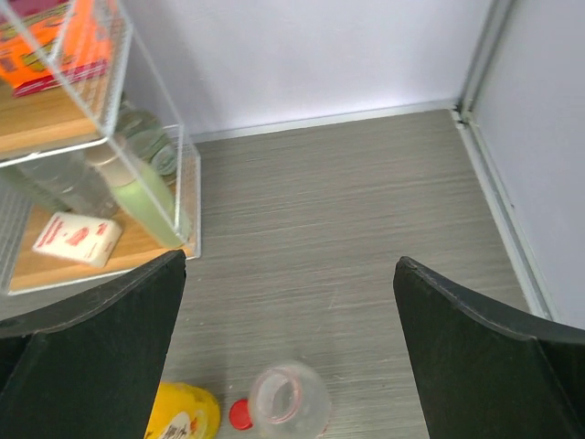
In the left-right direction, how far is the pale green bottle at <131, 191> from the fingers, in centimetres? left by 19.1
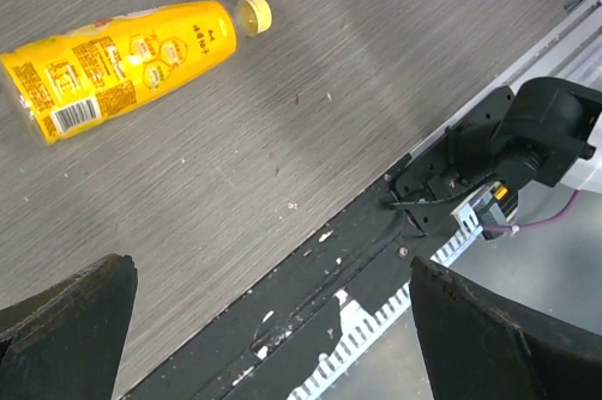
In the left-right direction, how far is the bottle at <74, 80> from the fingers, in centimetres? left by 13.7
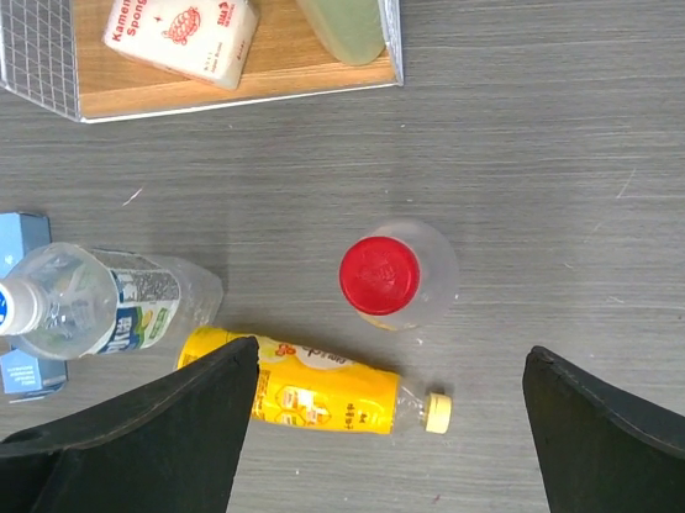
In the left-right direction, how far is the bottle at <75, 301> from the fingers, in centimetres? left by 18.0
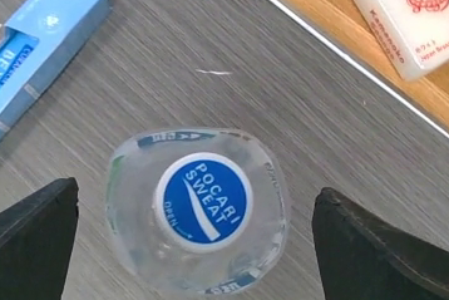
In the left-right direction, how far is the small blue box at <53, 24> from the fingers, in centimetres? left by 9.6
